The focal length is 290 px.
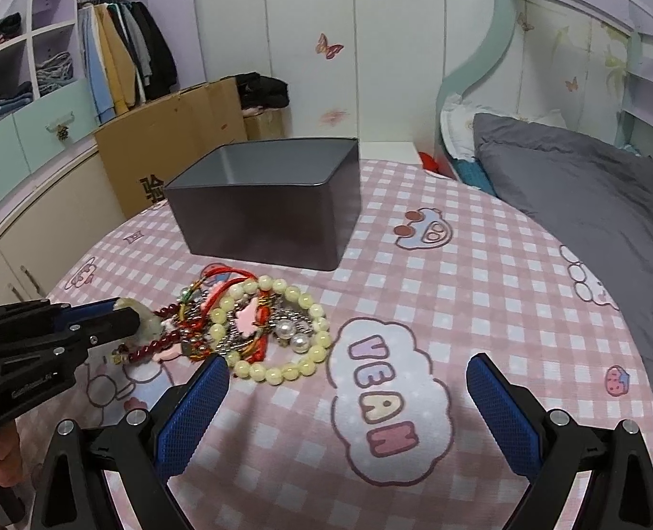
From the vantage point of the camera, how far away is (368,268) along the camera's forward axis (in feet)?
0.68

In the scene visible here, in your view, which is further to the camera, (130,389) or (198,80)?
(198,80)

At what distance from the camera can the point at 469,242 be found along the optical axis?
218mm

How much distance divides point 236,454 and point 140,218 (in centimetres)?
32.1

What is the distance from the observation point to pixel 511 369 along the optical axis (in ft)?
0.43

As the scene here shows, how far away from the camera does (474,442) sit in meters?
0.11

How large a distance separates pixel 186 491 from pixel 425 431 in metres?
0.12

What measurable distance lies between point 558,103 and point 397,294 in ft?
5.13

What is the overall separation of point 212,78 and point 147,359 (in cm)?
147.7

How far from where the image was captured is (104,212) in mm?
830

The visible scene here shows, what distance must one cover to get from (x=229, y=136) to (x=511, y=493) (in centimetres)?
103.8

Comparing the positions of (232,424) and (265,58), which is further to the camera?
(265,58)

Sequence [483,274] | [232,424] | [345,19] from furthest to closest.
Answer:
[345,19], [483,274], [232,424]

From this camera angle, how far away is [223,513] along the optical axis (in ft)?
0.31

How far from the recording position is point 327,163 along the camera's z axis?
19.2 centimetres

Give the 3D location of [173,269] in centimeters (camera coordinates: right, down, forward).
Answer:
(-13.3, 0.3, 23.3)

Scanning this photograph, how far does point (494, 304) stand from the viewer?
0.554 ft

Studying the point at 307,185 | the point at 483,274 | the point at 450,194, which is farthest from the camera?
the point at 450,194

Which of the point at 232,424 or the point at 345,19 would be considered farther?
the point at 345,19

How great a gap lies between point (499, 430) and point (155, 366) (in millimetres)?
189

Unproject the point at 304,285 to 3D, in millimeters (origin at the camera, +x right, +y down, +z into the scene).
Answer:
(-15, 14, 202)

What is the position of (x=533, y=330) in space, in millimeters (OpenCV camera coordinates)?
(128, 41, 148)

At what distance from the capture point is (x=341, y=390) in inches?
5.55
